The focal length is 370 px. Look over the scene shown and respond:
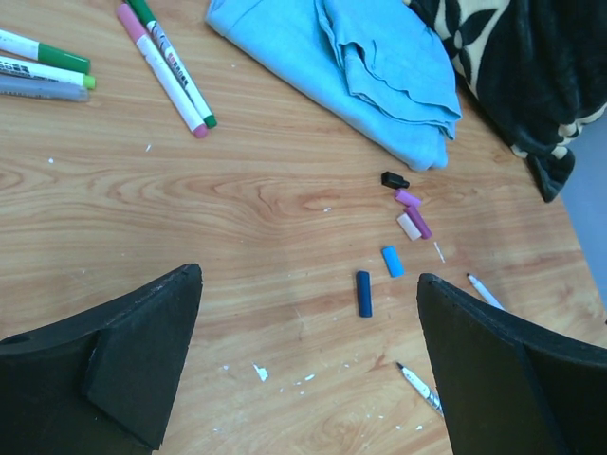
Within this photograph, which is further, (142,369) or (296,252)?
(296,252)

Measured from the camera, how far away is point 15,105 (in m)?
0.243

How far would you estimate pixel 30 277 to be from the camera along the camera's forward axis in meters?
0.220

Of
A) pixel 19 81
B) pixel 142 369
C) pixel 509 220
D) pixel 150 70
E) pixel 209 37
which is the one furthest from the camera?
pixel 509 220

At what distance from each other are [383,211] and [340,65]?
0.162 metres

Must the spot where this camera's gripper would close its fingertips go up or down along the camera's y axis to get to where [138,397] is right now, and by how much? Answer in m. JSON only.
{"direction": "down", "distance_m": 0.026}

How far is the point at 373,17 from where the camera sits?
1.447ft

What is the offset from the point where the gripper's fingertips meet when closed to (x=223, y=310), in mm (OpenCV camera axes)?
(-63, 41, 126)

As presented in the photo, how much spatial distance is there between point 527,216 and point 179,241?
0.524 metres

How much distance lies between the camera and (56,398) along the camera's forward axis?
6.6cm

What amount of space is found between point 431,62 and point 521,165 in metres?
0.261

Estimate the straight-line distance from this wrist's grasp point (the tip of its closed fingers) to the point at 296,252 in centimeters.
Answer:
17.6

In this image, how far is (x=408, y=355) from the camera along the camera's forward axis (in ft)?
1.167

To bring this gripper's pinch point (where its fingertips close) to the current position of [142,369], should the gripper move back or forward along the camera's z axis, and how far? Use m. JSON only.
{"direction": "back", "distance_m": 0.050}

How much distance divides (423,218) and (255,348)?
253mm

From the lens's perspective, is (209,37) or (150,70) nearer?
(150,70)

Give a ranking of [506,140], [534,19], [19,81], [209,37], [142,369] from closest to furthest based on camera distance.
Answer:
[142,369]
[19,81]
[209,37]
[534,19]
[506,140]

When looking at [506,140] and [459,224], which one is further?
[506,140]

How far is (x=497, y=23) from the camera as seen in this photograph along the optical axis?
1.548 feet

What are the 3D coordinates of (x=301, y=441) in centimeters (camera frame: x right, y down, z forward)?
(-0.6, 15.8, 27.6)

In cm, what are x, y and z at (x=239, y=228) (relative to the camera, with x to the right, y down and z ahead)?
(-5.7, -0.2, 30.3)

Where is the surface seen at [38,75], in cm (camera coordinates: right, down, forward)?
(-18.4, -10.6, 24.8)

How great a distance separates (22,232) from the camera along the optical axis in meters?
0.224

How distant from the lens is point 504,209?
53.6cm

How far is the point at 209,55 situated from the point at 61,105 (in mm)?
137

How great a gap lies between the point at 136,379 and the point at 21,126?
232 mm

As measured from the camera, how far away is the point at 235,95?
0.341 meters
